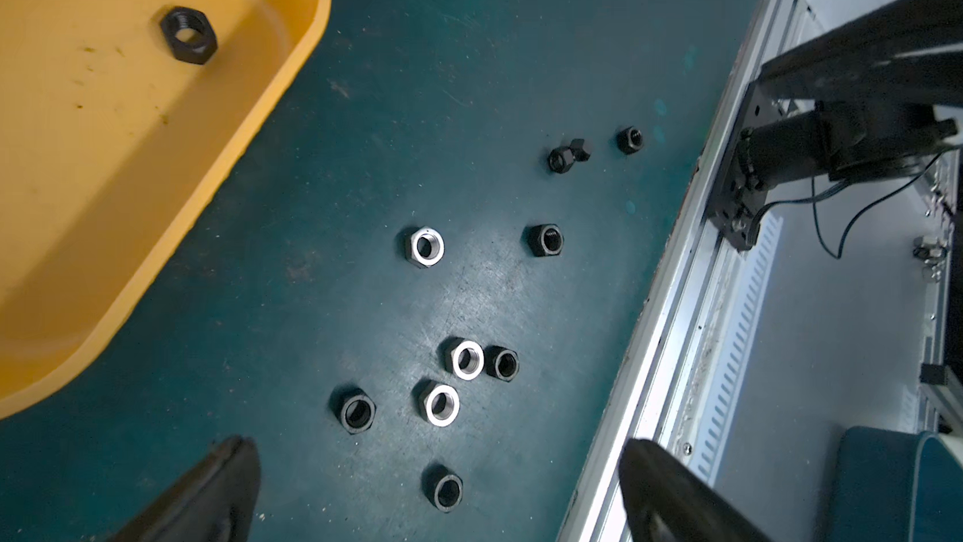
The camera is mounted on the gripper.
**Question:** If the box at 43,146 were pushed a little toward the left edge of the frame, would it get farther from the centre?
[1] no
[2] yes
**Answer:** 2

**Question:** In a 1x2 grid whose cells are indexed by increasing x, which cell contains the box at 43,146, column 1 or column 0?
[1] column 0
[2] column 1
**Answer:** 1

